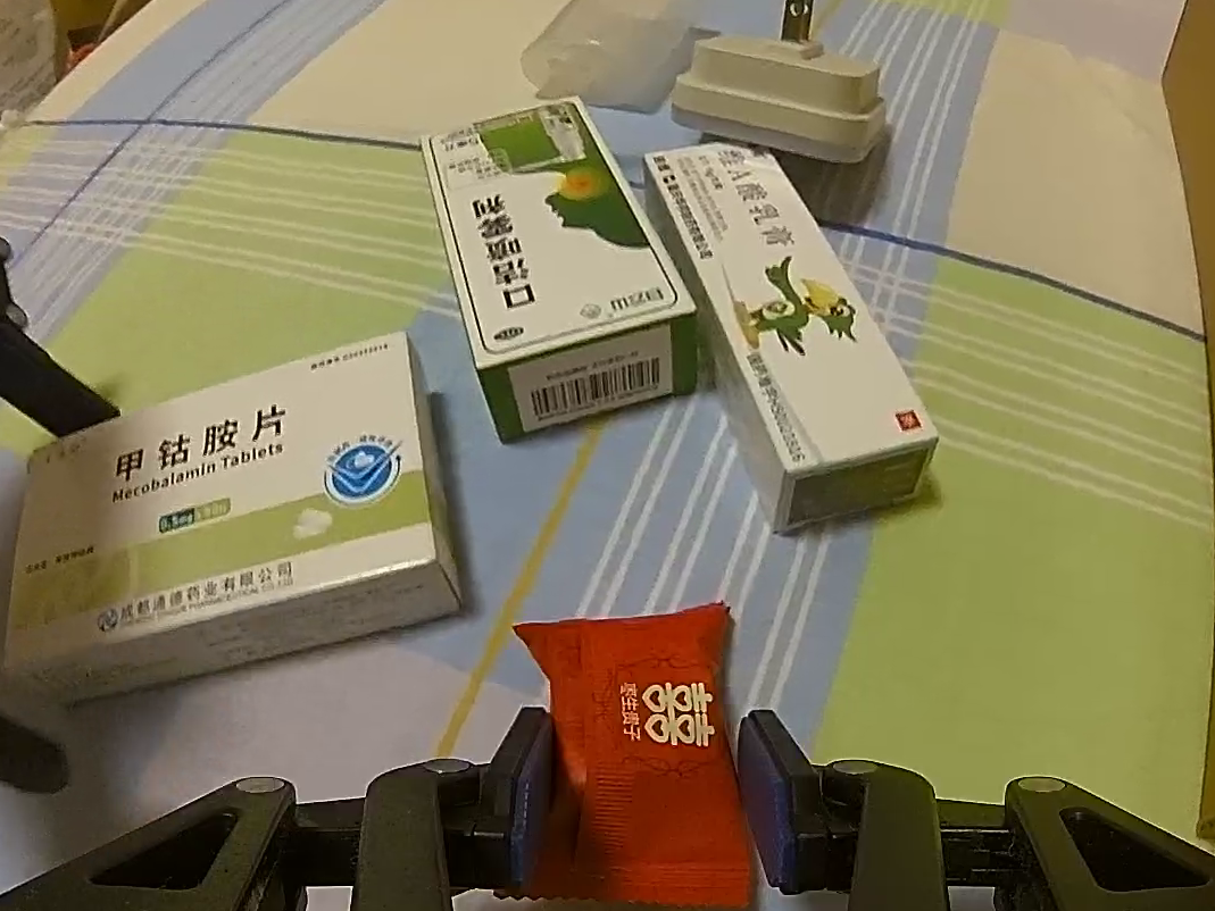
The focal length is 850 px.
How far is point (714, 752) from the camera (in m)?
0.137
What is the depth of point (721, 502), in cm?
21.0
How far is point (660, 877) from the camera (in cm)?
13.4
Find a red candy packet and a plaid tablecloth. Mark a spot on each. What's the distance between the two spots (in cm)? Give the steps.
Red candy packet: at (643, 751), depth: about 13.7 cm
Plaid tablecloth: at (991, 376), depth: about 22.6 cm
Offset across the image: about 12.7 cm
Depth offset = 22.6 - 13.7 = 8.9 cm
Total distance = sqrt(offset across the image^2 + depth offset^2) = sqrt(12.7^2 + 8.9^2) = 15.5 cm
